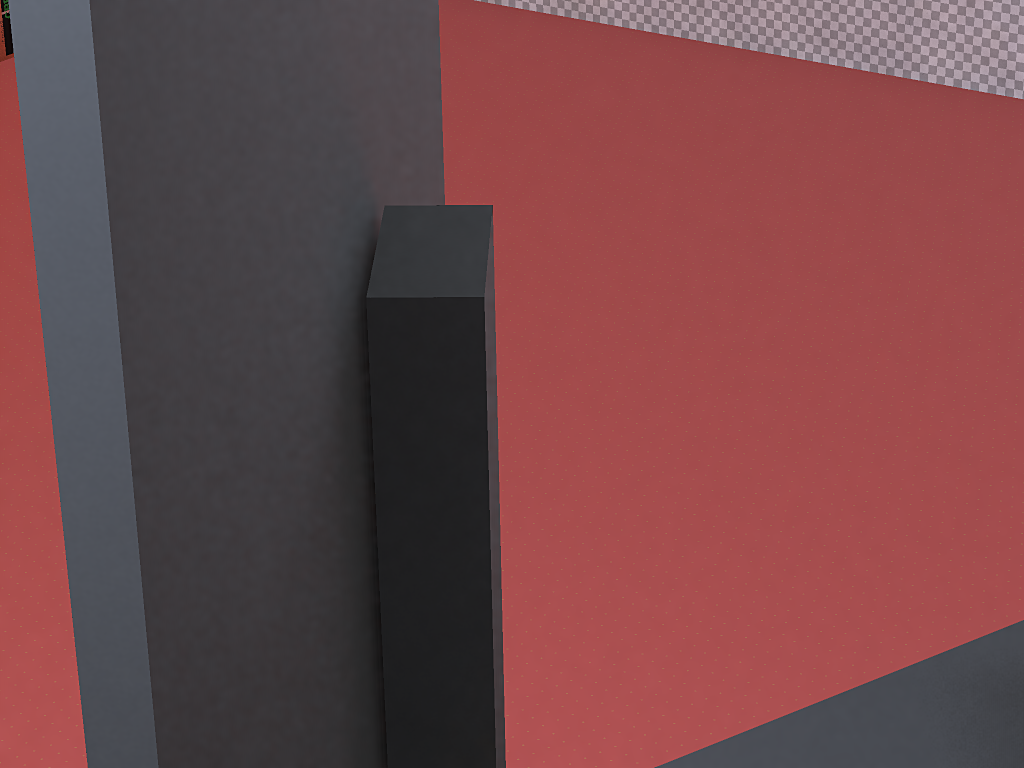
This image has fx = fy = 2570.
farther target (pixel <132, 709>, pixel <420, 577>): pixel <420, 577>
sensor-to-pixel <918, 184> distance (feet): 11
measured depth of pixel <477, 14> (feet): 14
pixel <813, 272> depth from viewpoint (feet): 10
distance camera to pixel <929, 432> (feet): 9
